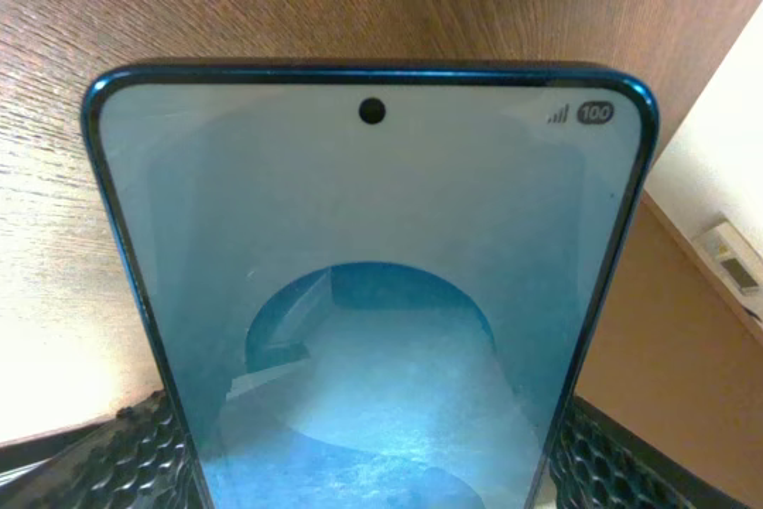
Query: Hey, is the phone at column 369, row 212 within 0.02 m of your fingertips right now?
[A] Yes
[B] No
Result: B
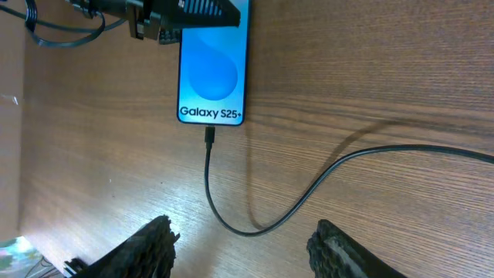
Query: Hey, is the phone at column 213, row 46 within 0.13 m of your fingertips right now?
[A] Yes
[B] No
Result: B
